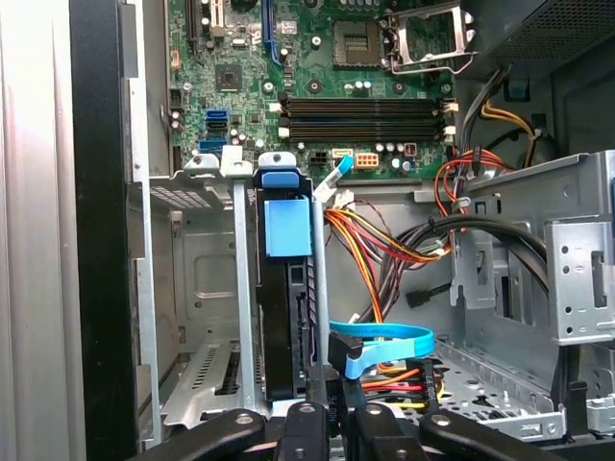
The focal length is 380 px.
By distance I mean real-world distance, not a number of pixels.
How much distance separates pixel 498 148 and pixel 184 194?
286 millimetres

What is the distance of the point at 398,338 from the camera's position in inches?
8.30

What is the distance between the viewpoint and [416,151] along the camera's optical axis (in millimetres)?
325

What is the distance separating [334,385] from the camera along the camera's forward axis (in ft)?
0.454

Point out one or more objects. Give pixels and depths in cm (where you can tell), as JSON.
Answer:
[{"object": "disk", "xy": [286, 317], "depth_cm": 17.9}, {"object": "blue flat cable", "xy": [412, 344]}]

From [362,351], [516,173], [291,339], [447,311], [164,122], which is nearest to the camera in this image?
[362,351]

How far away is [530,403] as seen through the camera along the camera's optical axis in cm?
20.7

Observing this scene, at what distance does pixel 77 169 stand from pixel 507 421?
0.713 feet

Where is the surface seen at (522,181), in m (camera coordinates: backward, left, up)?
(-0.255, -0.145, 0.036)

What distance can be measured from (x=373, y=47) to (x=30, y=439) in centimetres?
43.3

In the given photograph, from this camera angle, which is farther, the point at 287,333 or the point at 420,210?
the point at 420,210

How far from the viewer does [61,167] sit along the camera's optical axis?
1.028ft

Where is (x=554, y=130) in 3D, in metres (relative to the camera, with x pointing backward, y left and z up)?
(-0.357, -0.235, 0.100)

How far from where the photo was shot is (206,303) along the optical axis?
32.0 cm

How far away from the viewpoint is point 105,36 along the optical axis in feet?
0.496

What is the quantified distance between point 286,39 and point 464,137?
17.4 centimetres

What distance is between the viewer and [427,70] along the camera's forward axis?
1.053 feet

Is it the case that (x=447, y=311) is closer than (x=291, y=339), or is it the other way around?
(x=291, y=339)
